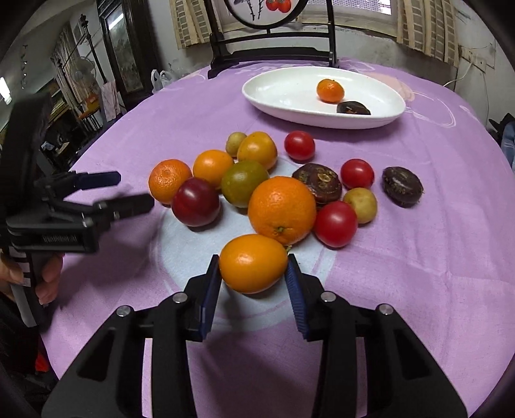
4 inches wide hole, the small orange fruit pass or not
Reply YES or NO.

YES

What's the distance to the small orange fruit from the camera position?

4 inches

